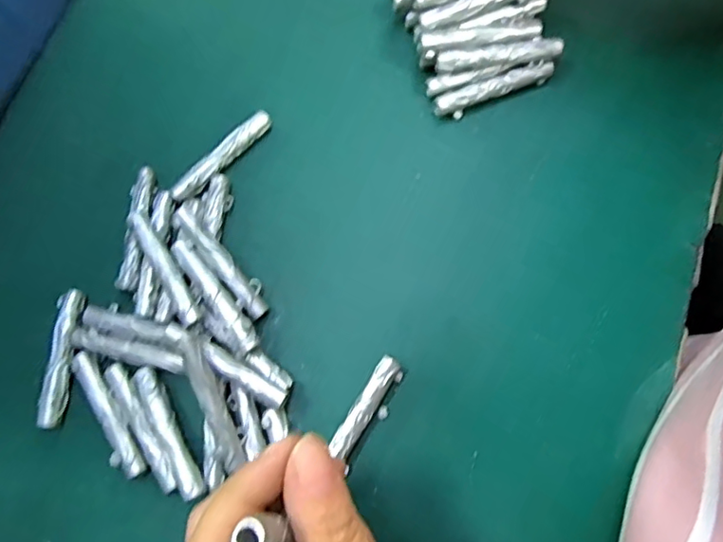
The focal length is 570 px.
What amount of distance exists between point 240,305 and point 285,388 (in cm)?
4.3

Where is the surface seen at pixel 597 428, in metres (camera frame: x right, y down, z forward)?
(0.102, 0.068, 0.245)

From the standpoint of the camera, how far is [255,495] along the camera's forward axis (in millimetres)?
166

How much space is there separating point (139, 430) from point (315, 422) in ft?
0.25

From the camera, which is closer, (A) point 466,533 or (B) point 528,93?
(A) point 466,533

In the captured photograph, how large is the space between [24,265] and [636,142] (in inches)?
12.48

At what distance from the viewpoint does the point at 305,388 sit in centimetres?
25.8

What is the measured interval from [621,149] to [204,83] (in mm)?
223

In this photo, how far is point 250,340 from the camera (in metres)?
0.25

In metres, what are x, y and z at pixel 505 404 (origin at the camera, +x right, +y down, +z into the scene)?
(0.064, 0.060, 0.254)

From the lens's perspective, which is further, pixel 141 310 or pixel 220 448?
pixel 141 310

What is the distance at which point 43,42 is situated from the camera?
0.30m

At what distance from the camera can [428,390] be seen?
0.844ft

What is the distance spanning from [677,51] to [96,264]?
0.32 meters

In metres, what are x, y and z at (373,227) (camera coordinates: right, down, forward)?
(0.006, -0.022, 0.284)

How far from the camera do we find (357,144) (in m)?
0.29

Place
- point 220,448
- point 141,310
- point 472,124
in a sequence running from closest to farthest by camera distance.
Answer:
point 220,448 < point 141,310 < point 472,124

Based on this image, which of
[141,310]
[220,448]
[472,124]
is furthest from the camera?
[472,124]

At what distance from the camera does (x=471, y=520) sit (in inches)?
9.50

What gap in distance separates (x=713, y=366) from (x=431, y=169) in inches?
5.93

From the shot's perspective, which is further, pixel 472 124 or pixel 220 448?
pixel 472 124

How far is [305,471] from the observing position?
169mm

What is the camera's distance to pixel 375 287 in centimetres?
27.4
